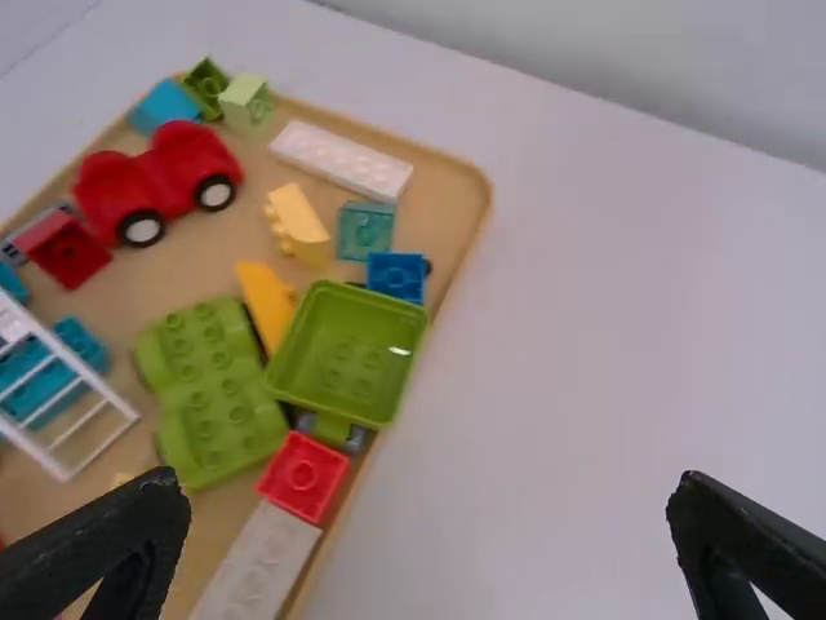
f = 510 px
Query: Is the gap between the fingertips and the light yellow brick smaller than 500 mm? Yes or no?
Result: Yes.
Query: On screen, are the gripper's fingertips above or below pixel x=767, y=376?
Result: Below.
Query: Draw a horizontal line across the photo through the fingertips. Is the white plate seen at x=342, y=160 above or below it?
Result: Above.
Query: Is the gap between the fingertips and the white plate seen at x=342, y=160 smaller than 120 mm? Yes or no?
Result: No.
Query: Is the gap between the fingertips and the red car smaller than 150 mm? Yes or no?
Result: No.
